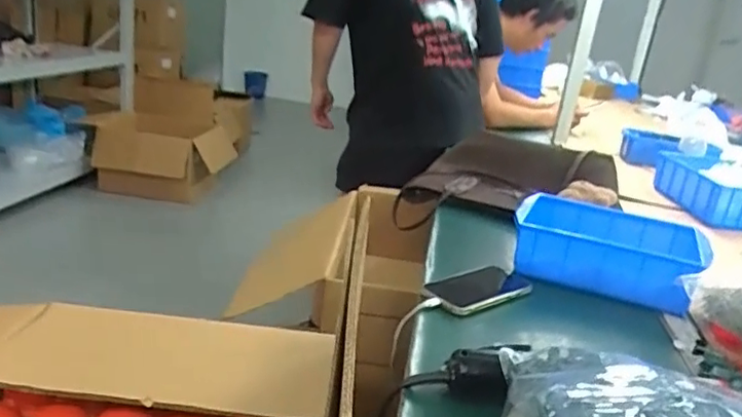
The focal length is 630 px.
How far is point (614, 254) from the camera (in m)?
0.867
